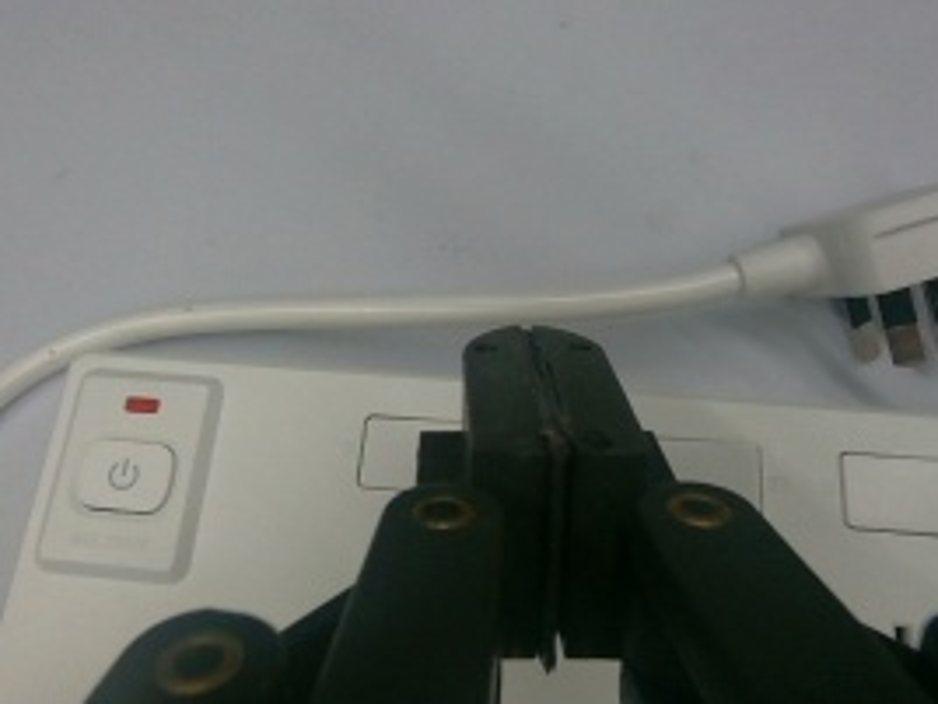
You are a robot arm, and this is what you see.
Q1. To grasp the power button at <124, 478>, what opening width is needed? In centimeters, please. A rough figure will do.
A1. The power button at <124, 478>: about 2 centimeters.

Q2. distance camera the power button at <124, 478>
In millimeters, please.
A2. The camera is 143 millimeters from the power button at <124, 478>.

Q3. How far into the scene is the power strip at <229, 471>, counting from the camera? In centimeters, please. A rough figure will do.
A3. Close to 14 centimeters.

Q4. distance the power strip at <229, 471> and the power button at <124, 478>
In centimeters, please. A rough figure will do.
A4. It comes to 2 centimeters.

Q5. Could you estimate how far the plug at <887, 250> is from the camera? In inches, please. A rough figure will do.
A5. Maybe 6 inches.

